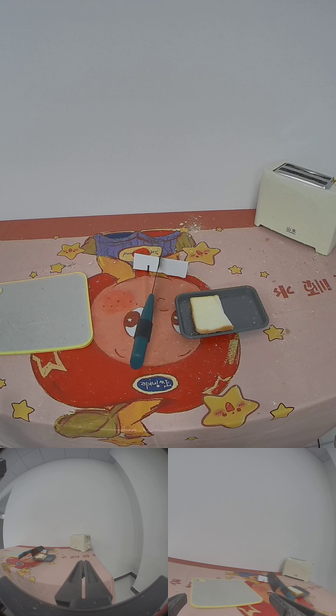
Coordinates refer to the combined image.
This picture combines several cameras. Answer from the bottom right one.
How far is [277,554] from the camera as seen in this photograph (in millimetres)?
838

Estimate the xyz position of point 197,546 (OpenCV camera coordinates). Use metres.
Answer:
(-0.414, 0.102, 0.609)

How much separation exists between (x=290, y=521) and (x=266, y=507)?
282mm

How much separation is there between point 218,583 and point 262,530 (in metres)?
0.58

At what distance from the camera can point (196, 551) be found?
59.9 centimetres

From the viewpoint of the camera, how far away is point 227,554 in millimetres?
679

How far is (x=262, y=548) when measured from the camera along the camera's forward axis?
791 millimetres

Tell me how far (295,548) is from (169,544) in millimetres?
1188

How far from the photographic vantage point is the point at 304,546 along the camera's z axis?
3.199ft

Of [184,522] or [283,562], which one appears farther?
[283,562]

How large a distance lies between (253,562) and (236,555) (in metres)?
0.16

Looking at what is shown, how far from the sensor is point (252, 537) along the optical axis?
0.78 meters

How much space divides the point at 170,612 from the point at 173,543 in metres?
0.75

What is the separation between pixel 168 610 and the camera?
0.03 meters

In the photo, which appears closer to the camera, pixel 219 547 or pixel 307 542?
pixel 219 547

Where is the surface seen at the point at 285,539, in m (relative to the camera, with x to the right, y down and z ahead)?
(0.327, 0.060, 0.895)

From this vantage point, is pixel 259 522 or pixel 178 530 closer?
pixel 178 530

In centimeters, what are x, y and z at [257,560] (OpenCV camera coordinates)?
(5.6, 23.9, 76.0)

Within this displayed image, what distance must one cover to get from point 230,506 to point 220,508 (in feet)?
0.30

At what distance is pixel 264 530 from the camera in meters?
0.82

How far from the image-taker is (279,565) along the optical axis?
0.83 meters
